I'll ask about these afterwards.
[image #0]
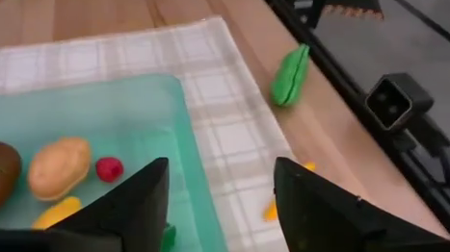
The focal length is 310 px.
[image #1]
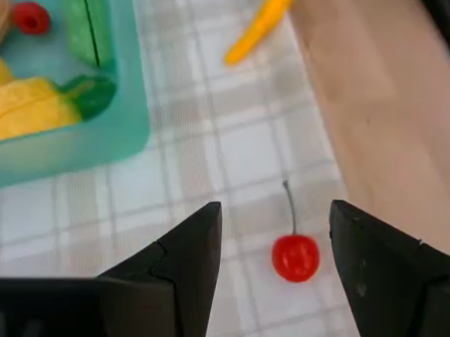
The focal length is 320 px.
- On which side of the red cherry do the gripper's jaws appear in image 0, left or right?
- Right.
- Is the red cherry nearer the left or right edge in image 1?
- Right.
